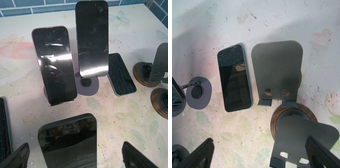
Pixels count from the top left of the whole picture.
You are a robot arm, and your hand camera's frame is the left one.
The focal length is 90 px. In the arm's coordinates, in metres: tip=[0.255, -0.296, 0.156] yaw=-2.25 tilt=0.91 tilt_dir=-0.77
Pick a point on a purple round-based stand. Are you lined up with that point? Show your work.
Purple round-based stand: pixel (88, 87)
Where the gripper would land if lowered straight down: (72, 145)
Offset right in the picture ≈ 0.060 m
Offset up in the picture ≈ 0.140 m
Picture right, in the arm's axes = (cos(yaw), sin(yaw)) = (cos(-2.25), sin(-2.25)) = (-0.628, -0.778)
Picture up, in the arm's axes = (-sin(yaw), cos(yaw)) = (0.778, -0.628)
Move = offset right · picture right + offset up · picture up = 0.060 · (-0.628, -0.778) + 0.140 · (0.778, -0.628) = (0.071, -0.135) m
Target = tip + move = (0.255, -0.296) + (0.071, -0.135) = (0.326, -0.431) m
Length of the move = √(0.071² + (-0.135)²) = 0.153 m
Lined up (within 0.02 m)? 0.153 ≥ 0.02, so no
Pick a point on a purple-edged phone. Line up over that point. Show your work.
Purple-edged phone: pixel (55, 65)
Where the gripper would land if lowered straight down: (72, 145)
Offset right in the picture ≈ -0.034 m
Offset up in the picture ≈ 0.137 m
Picture right, in the arm's axes = (cos(yaw), sin(yaw)) = (cos(-2.25), sin(-2.25)) = (-0.628, -0.778)
Picture up, in the arm's axes = (-sin(yaw), cos(yaw)) = (0.778, -0.628)
Move = offset right · picture right + offset up · picture up = -0.034 · (-0.628, -0.778) + 0.137 · (0.778, -0.628) = (0.128, -0.060) m
Target = tip + move = (0.255, -0.296) + (0.128, -0.060) = (0.383, -0.356) m
Length of the move = √(0.128² + (-0.060)²) = 0.141 m
Lined up already (within 0.02 m)? 0.141 ≥ 0.02, so no
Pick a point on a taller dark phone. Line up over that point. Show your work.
Taller dark phone: pixel (92, 39)
Where the gripper would land if lowered straight down: (72, 145)
Offset right in the picture ≈ 0.046 m
Offset up in the picture ≈ 0.189 m
Picture right, in the arm's axes = (cos(yaw), sin(yaw)) = (cos(-2.25), sin(-2.25)) = (-0.628, -0.778)
Picture up, in the arm's axes = (-sin(yaw), cos(yaw)) = (0.778, -0.628)
Move = offset right · picture right + offset up · picture up = 0.046 · (-0.628, -0.778) + 0.189 · (0.778, -0.628) = (0.118, -0.154) m
Target = tip + move = (0.255, -0.296) + (0.118, -0.154) = (0.373, -0.450) m
Length of the move = √(0.118² + (-0.154)²) = 0.194 m
Lined up already (within 0.02 m)? 0.194 ≥ 0.02, so no
